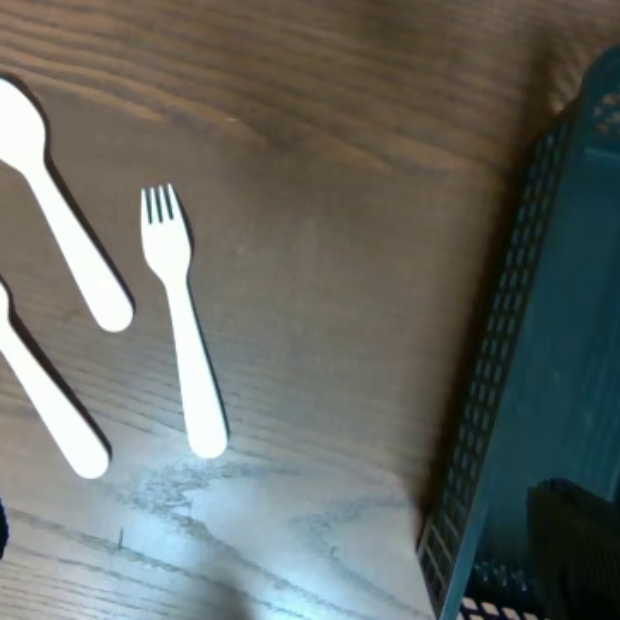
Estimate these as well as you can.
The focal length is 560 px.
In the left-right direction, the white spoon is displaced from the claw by 117 mm left.
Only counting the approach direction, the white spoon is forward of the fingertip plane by 249 mm.
